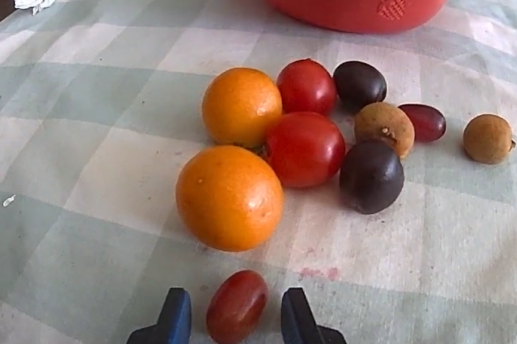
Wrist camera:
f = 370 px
**After rotating the frame by 180°, which direction from the brown kiwi-like fruit at 383,121, left or right, would you look to find the orange at 227,192?**
right

**If someone who confuses left with right were asked to point at the object on the right here, which would they point at, the brown kiwi-like fruit at 383,121 or the orange at 227,192?**
the orange

